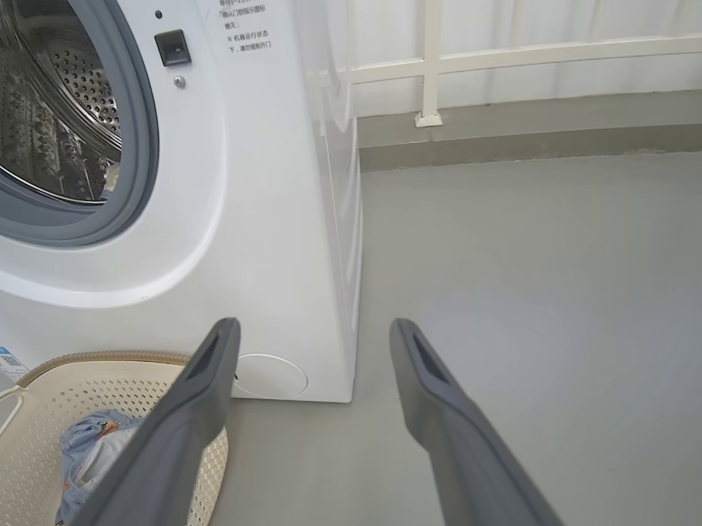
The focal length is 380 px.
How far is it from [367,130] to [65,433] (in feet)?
3.178

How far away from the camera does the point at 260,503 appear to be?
16.53 inches

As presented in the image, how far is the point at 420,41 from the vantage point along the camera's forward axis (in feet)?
3.278

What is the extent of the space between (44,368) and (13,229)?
0.632ft

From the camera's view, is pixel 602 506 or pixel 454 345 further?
pixel 454 345

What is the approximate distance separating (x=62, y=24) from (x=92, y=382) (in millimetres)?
538

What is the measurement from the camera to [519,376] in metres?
0.530

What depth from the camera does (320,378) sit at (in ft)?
1.516

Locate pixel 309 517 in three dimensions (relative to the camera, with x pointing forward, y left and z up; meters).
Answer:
(0.404, 0.045, -0.282)

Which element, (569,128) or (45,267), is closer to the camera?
(45,267)

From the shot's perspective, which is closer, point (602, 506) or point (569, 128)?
point (602, 506)

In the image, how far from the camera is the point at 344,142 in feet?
1.487

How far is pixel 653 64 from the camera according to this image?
3.600 ft

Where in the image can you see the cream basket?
(10, 454)

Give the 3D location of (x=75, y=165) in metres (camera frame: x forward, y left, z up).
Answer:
(0.523, 0.418, 0.150)

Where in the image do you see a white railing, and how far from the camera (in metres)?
(542, 48), 1.016 metres

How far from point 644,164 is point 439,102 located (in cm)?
53.6

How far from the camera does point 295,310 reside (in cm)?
38.8

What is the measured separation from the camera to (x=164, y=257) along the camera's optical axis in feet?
1.216
